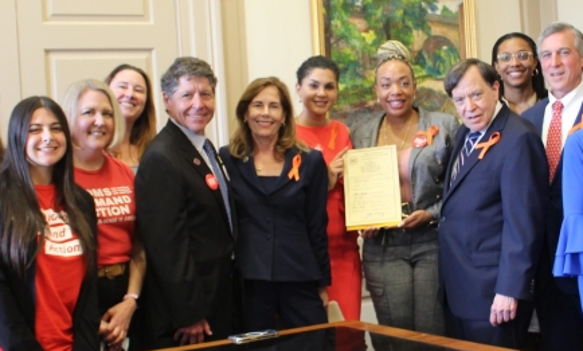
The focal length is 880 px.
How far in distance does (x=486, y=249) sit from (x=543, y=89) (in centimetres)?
114

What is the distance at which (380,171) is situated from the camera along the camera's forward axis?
3.47 metres

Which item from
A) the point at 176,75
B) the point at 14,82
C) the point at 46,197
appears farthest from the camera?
the point at 14,82

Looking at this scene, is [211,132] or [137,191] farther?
[211,132]

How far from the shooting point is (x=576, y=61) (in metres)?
3.54

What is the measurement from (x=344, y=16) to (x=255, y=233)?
2.81 metres

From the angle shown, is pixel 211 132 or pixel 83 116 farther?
pixel 211 132

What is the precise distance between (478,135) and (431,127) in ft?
1.12

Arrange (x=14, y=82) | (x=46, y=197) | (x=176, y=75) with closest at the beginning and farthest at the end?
1. (x=46, y=197)
2. (x=176, y=75)
3. (x=14, y=82)

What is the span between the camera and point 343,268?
12.1 ft

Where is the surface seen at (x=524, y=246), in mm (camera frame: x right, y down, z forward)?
(834, 255, 3103)

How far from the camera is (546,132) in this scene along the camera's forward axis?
3.59 m

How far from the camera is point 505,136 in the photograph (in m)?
3.25

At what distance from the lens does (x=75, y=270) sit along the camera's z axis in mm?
2786

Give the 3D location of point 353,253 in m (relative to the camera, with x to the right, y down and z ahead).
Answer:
(0.27, 0.33, 3.72)

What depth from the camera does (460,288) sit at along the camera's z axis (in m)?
3.27

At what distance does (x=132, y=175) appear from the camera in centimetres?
336

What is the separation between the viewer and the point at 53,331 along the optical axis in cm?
272

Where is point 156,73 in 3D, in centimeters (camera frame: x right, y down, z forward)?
(-81, -61, 540)

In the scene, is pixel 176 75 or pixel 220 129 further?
pixel 220 129

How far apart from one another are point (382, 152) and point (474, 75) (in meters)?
0.48

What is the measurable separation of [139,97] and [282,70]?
83.0 inches

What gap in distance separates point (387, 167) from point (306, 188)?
334mm
